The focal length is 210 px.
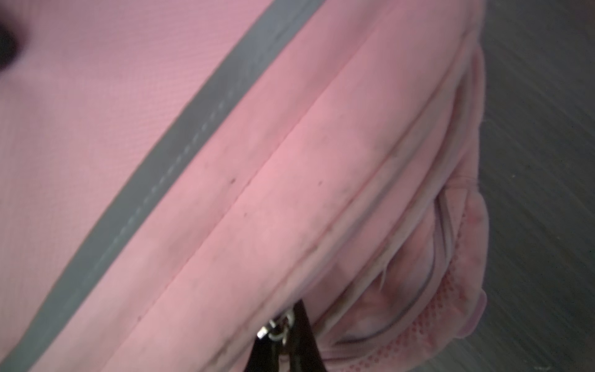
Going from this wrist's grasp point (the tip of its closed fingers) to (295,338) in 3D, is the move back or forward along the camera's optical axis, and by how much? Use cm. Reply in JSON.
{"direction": "back", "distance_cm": 2.6}

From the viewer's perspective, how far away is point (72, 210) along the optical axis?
0.07m

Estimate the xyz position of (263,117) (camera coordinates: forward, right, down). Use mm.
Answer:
(63, -7, -20)

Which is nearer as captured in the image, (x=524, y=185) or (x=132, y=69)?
(x=132, y=69)

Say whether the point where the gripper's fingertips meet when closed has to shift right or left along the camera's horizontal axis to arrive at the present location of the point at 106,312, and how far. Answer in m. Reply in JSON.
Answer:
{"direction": "left", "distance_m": 0.057}

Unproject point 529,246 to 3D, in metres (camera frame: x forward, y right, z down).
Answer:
(0.159, 0.187, 0.042)

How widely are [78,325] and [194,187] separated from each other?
0.196 ft

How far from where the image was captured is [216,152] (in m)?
0.06

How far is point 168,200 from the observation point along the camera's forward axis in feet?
0.21

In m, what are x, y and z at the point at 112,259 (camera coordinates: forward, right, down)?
(0.068, -0.056, 0.022)

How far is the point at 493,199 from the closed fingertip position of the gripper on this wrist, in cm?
18.2

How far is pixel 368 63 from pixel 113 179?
0.285 ft

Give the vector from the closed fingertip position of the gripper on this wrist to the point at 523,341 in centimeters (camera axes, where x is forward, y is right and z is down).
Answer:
(6.0, 17.8, 5.7)

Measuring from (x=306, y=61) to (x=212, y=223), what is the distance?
54 millimetres

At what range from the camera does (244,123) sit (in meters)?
0.06

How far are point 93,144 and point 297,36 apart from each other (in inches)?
2.87

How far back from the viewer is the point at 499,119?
0.548 ft

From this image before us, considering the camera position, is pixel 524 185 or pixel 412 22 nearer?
pixel 412 22

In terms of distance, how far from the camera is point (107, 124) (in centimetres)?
6.8

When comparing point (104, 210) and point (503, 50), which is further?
point (503, 50)

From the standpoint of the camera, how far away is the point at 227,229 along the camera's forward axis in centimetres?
6.4

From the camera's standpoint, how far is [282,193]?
0.205ft

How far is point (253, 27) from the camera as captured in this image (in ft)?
0.21

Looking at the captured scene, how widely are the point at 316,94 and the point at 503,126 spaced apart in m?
0.20
